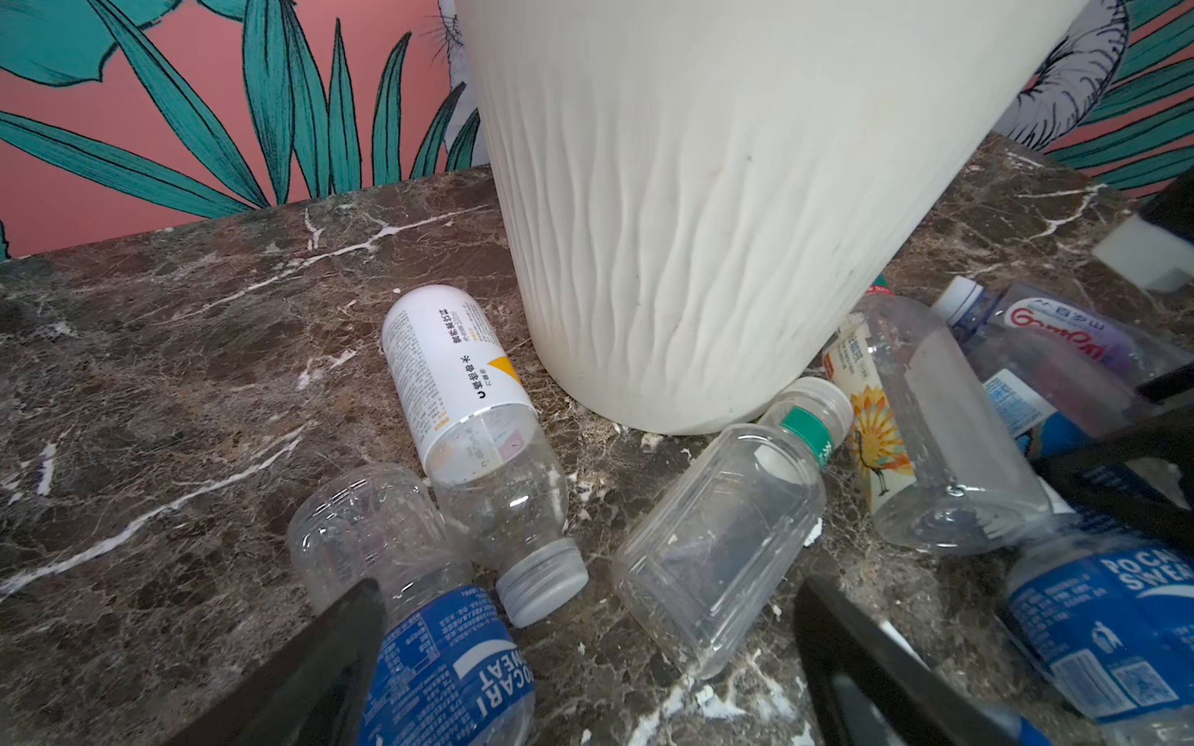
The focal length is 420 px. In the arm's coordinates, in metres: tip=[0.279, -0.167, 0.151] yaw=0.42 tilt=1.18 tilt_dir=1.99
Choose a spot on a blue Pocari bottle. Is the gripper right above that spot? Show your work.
Blue Pocari bottle: at (454, 685)
Where the gripper would land: (577, 681)
Gap right in the picture ~ -0.044 m
Gap up in the picture ~ -0.006 m
Picture right, in the arm's axes = (cos(yaw), sin(yaw)) = (cos(0.42), sin(0.42)) = (0.913, 0.408)
Picture up, in the arm's axes = (-sin(yaw), cos(yaw)) = (-0.408, 0.913)
Move = gap right * picture right + gap up * picture up = -0.044 * (0.913, 0.408) + (-0.006) * (-0.408, 0.913) = (-0.038, -0.023) m
Goal = tip + move = (0.279, -0.167) + (-0.038, -0.023) = (0.241, -0.190) m
Length of the move = sqrt((-0.038)**2 + (-0.023)**2) = 0.044 m
Lined up (within 0.02 m)? 0.044 >= 0.02, so no
